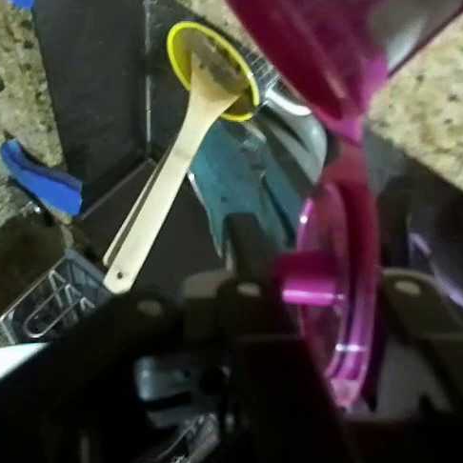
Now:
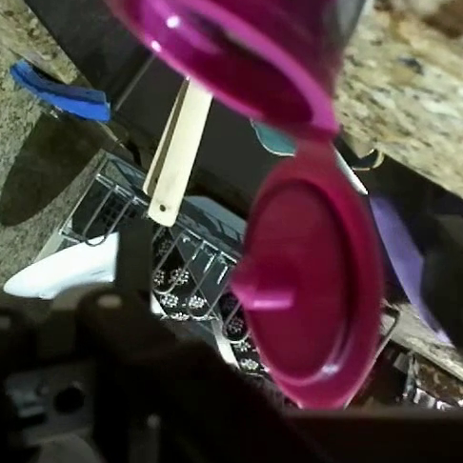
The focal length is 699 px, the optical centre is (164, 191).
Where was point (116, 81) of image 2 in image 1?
[93, 188]
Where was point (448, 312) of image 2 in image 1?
on the gripper
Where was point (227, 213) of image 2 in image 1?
hidden
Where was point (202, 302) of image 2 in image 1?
hidden
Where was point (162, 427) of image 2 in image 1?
on the gripper
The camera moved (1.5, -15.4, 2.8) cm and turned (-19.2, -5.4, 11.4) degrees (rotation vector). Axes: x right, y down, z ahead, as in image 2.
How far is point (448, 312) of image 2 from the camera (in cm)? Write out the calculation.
Same point in image 1: it moves with the camera, so can't triangulate
Estimated depth ~ 15.3 cm
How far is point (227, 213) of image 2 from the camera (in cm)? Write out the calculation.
Same point in image 1: hidden, so can't triangulate
Estimated depth ~ 77.2 cm
